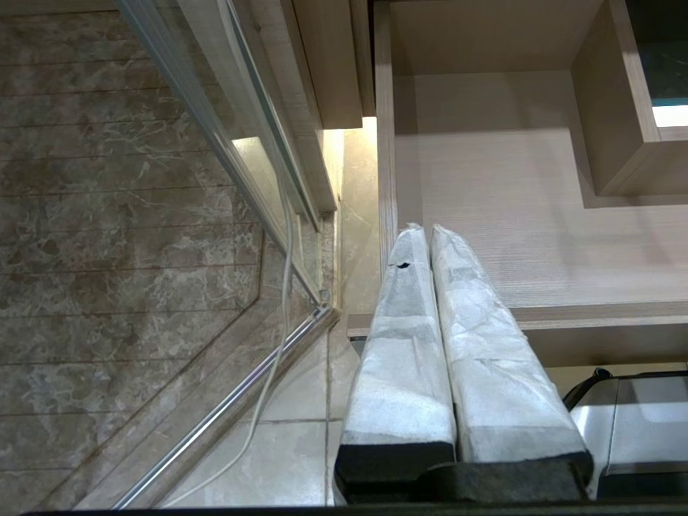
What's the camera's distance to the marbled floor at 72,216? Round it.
Its depth is about 87 centimetres.
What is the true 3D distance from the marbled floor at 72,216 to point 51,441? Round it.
Around 38 centimetres.
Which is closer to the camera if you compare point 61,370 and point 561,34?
Point 561,34, by the look of it.
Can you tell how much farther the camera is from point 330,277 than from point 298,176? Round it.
14 centimetres farther.
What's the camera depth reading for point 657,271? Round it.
Depth: 50 centimetres.
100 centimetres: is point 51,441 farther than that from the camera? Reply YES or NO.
NO
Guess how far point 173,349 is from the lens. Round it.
Its depth is about 75 centimetres.
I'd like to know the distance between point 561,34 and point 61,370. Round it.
Straight line: 86 centimetres.
